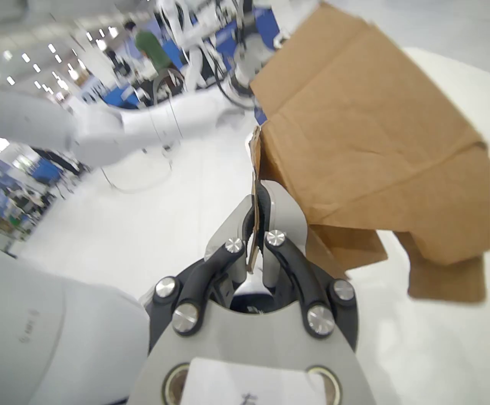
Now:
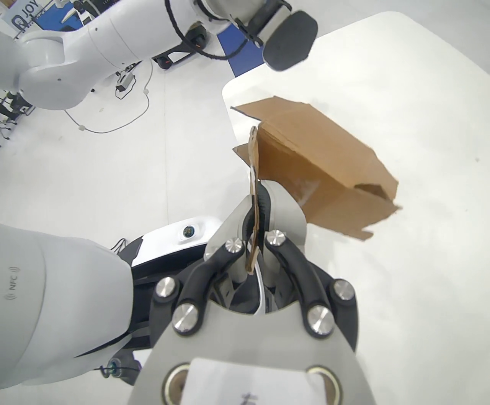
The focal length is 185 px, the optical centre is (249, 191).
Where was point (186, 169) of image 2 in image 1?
[218, 216]
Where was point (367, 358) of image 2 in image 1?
out of view
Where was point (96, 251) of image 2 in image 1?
[118, 298]
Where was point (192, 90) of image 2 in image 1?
[225, 145]
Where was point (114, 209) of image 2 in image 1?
[151, 255]
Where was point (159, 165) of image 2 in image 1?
[194, 213]
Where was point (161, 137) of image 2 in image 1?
[197, 188]
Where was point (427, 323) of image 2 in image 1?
out of view
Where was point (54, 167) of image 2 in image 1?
[107, 216]
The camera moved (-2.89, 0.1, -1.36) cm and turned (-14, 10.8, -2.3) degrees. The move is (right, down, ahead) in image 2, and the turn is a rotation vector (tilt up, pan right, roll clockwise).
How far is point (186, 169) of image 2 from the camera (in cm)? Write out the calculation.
Same point in image 1: (218, 216)
Lens distortion: small
Without the rotation = (218, 216) rotated by (14, -10.8, 2.3) degrees = (180, 168)
Shift in x = 180 - 186 = -6 px, too small to triangulate
Depth by eye ≈ 134.3 cm
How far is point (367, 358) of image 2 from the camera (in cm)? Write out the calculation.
Same point in image 1: out of view, so can't triangulate
Depth by eye ≈ 25.1 cm
